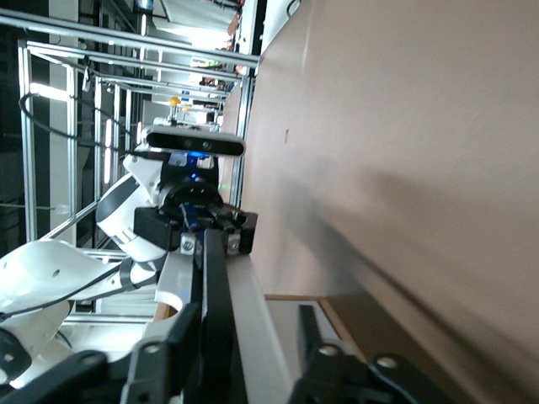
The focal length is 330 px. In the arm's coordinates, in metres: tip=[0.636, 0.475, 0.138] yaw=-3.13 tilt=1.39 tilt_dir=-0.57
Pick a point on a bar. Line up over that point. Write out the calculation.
Bar: pixel (216, 295)
Spot straight below the gripper: (476, 323)
Offset right in the image ≈ 0.005 m, ignoring height (the point only appears left of the landing spot because of the viewpoint)
Offset up in the image ≈ 0.012 m
Image right, in the arm's axes = (cos(yaw), sin(yaw)) = (cos(-3.13), sin(-3.13)) = (-1.000, -0.012)
Image up, in the arm's axes = (-sin(yaw), cos(yaw)) = (0.012, -1.000)
Move = offset right × image right + offset up × image up = 0.005 × (-1.000, -0.012) + 0.012 × (0.012, -1.000) = (-0.005, -0.012) m
New position = tip + move = (0.636, 0.475) + (-0.005, -0.012) = (0.631, 0.463) m
Length of the move = √((-0.005)² + (-0.012)²) = 0.013 m
Lined up before moving (within 0.02 m)? 0.013 < 0.02, so yes
